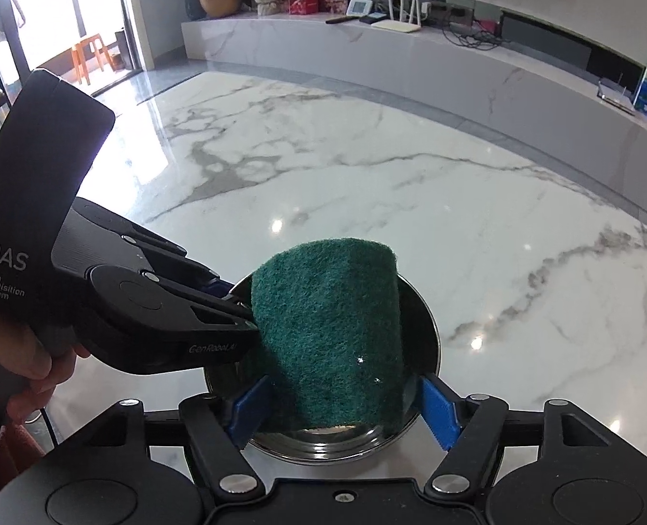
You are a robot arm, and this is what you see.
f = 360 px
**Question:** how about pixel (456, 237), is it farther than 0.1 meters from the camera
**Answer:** Yes

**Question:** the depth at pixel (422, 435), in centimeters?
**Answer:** About 22.0 centimeters

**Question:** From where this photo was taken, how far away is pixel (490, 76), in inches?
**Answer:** About 46.1 inches

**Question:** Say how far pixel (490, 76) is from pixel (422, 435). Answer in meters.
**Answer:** About 1.401 meters

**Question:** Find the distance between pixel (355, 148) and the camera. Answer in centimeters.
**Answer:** About 45.5 centimeters

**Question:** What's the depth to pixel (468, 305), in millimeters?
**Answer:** About 288 millimeters

